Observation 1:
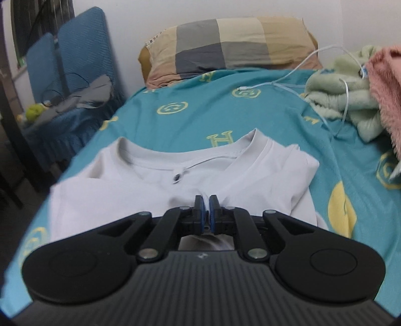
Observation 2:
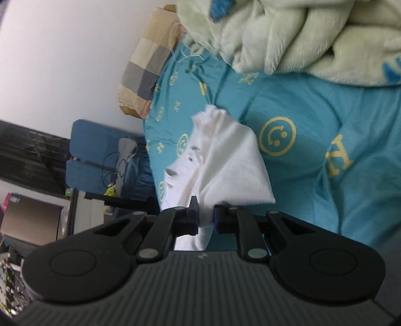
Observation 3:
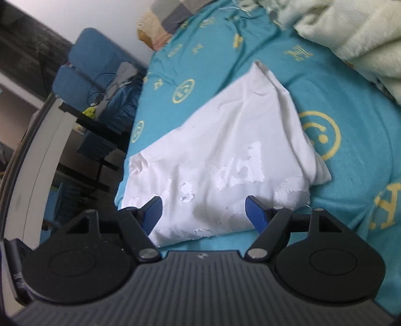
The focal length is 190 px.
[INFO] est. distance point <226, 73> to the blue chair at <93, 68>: 130.6 centimeters
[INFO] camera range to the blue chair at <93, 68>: 114.3 centimeters
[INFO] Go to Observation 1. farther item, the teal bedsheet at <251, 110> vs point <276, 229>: the teal bedsheet at <251, 110>
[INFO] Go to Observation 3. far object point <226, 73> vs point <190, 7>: point <190, 7>
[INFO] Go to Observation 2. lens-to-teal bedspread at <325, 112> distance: 24.2 centimeters
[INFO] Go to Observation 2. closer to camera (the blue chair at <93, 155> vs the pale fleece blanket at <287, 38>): the pale fleece blanket
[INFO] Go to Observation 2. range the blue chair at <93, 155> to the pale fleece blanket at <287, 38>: 162.9 centimeters
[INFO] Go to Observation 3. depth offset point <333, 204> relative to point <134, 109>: -95.2 centimeters
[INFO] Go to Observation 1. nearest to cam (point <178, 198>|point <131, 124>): point <178, 198>
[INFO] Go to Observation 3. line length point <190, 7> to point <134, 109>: 69.9 centimeters
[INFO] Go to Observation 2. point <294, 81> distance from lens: 31.1 centimeters
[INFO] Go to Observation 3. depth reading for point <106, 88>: 127.1 centimeters
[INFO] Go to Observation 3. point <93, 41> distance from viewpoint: 100.2 centimeters
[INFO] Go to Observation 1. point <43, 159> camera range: 67.7 centimeters
